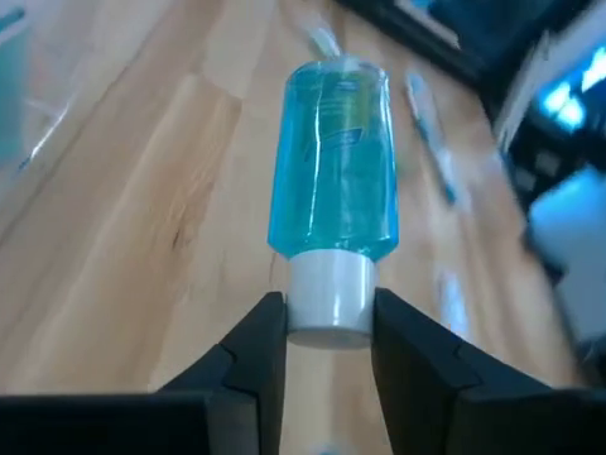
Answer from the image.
Seen from the camera, of pixel (364, 210) and pixel (254, 263) the further one is pixel (254, 263).
Pixel (268, 283) lies at roughly twenty-two centimetres from the camera.
The distance from pixel (53, 235) to pixel (268, 283) is eleven centimetres.
Going straight from pixel (249, 164) to pixel (136, 305) covers twelve centimetres.
For pixel (136, 305) versus pixel (203, 262), the deeper object is pixel (203, 262).
The estimated distance from pixel (364, 210) to pixel (203, 262) is twelve centimetres.
